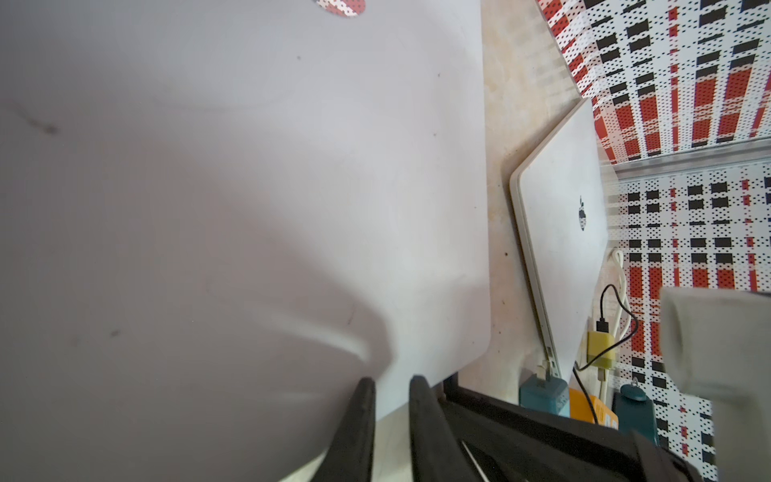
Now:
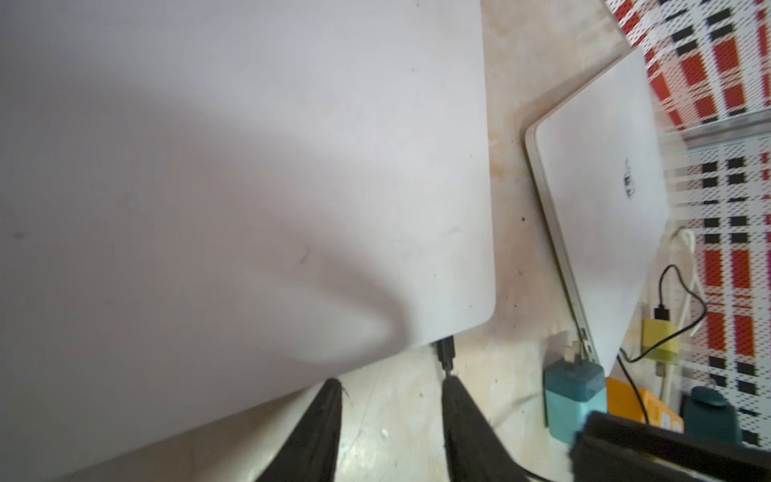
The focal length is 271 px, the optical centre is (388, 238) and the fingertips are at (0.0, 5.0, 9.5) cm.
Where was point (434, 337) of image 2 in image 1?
[446, 374]
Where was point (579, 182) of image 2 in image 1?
[548, 220]
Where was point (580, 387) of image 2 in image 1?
[550, 402]
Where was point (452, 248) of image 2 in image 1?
[460, 292]
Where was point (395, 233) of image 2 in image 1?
[418, 284]
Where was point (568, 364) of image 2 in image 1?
[540, 381]
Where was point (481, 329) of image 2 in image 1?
[477, 359]
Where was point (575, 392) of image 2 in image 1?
[546, 407]
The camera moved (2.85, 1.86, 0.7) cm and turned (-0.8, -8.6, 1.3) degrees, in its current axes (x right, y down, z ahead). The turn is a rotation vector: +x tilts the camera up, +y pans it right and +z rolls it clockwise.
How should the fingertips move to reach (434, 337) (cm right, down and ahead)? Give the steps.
Match in image 1: (446, 374)
Lens distortion: small
With the camera's turn undone = (446, 374) rotated by (0.8, 8.6, -1.3) degrees = (493, 374)
Disparity in x = 493 - 434 = 59 px
Pixels from centre = 493 - 388 = 105 px
Depth = (focal length * move right - pixels from centre * move ahead) / disparity = (271 * 2.85 - 105 * 0.7) / 59 = (772.35 - 73.5) / 59 = 698.85 / 59 = 11.8 cm
Right of the camera ~ 2.0 cm
Down from the camera ~ 4.0 cm
From the fingertips = (right, down, depth) - fingertips = (2.0, 4.0, 11.8) - (0.0, 5.0, 9.5) = (2.0, -1.0, 2.3) cm
Would the fingertips close on that exact spot? no
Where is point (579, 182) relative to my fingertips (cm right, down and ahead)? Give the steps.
Match in image 1: (548, 220)
Lens distortion: small
With the camera's turn undone = (548, 220) rotated by (0.8, 8.6, -1.3) degrees = (608, 209)
Disparity in x = 608 - 579 = 29 px
Pixels from centre = 608 - 388 = 220 px
Depth = (focal length * move right - pixels from centre * move ahead) / disparity = (271 * 2.85 - 220 * 0.7) / 29 = (772.35 - 154) / 29 = 618.35 / 29 = 21.3 cm
Right of the camera ~ 15.0 cm
Down from the camera ~ -4.1 cm
From the fingertips = (right, down, depth) - fingertips = (15.0, -4.1, 21.3) - (0.0, 5.0, 9.5) = (15.0, -9.1, 11.8) cm
Would the fingertips close on that exact spot? no
